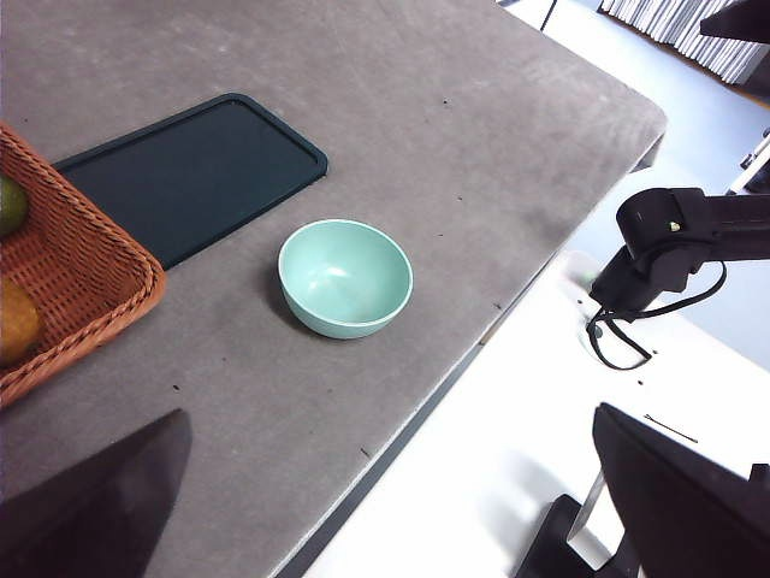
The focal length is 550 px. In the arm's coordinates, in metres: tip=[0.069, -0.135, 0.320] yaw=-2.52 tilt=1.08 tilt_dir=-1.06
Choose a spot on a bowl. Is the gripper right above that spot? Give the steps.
Bowl: pixel (345, 277)
Going straight down, the gripper lands: below the picture
Gap right in the picture ≈ 0.009 m
Gap up in the picture ≈ 0.304 m
Picture right, in the arm's axes = (cos(yaw), sin(yaw)) = (cos(-2.52), sin(-2.52)) = (-0.813, -0.582)
Picture up, in the arm's axes = (-sin(yaw), cos(yaw)) = (0.582, -0.813)
Move = gap right × picture right + gap up × picture up = 0.009 × (-0.813, -0.582) + 0.304 × (0.582, -0.813) = (0.170, -0.252) m
Target = tip + move = (0.069, -0.135) + (0.170, -0.252) = (0.239, -0.387) m
Distance to move = √(0.170² + (-0.252)²) = 0.304 m
Lined up (within 0.02 m)? 0.304 ≥ 0.02, so no
